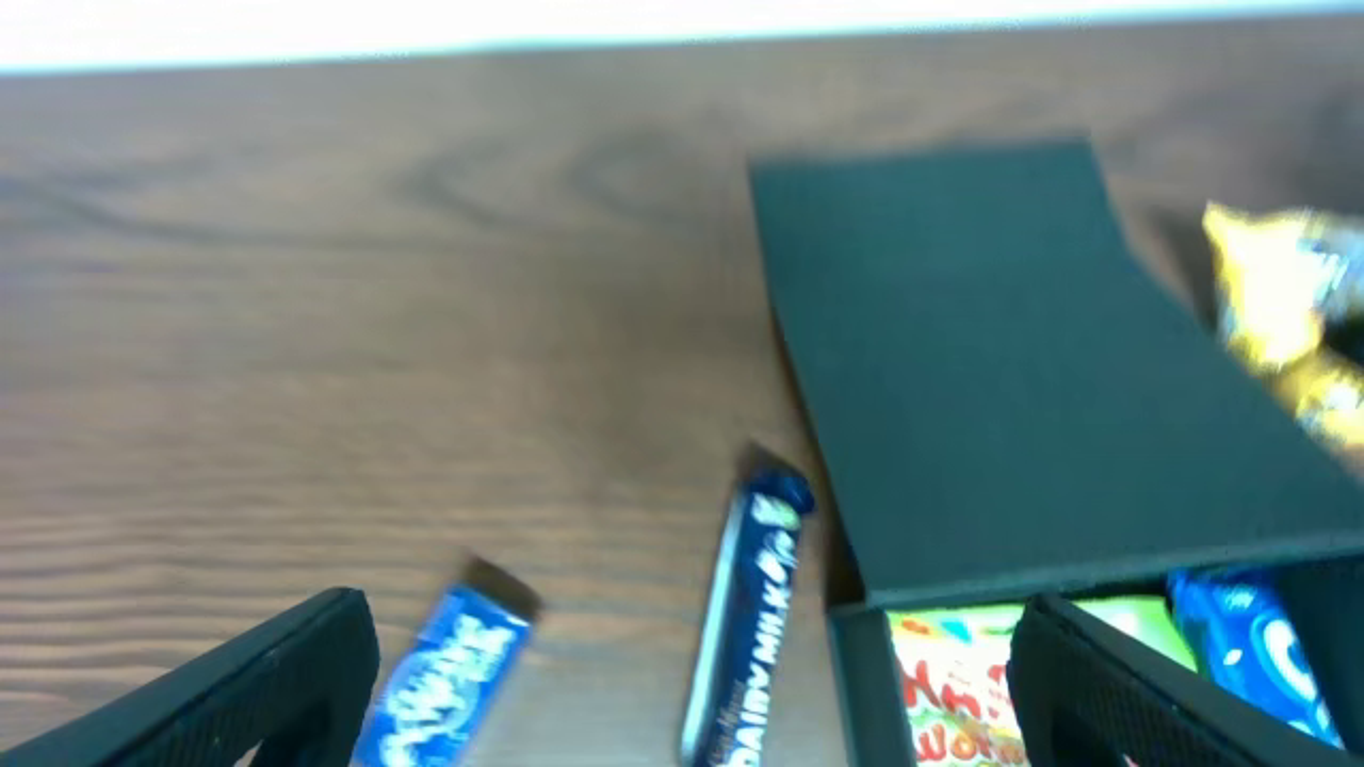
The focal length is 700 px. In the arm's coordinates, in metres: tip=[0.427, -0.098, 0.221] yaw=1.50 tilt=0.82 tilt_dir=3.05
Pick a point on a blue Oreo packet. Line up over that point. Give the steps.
Blue Oreo packet: at (433, 702)
Spot straight below the gripper: (668, 641)
Error right in the picture ≈ -0.094 m
Error up in the picture ≈ -0.025 m
Picture right, in the arm's axes = (cos(yaw), sin(yaw)) = (cos(1.50), sin(1.50)) = (0.071, 0.997)
Picture up, in the arm's axes = (-sin(yaw), cos(yaw)) = (-0.997, 0.071)
Move = error right × picture right + error up × picture up = -0.094 × (0.071, 0.997) + (-0.025) × (-0.997, 0.071) = (0.018, -0.095) m
Goal = tip + move = (0.427, -0.098) + (0.018, -0.095) = (0.445, -0.193) m
Distance to move = √(0.018² + (-0.095)²) = 0.097 m
Lined up before the move (within 0.02 m)? 0.097 ≥ 0.02, so no
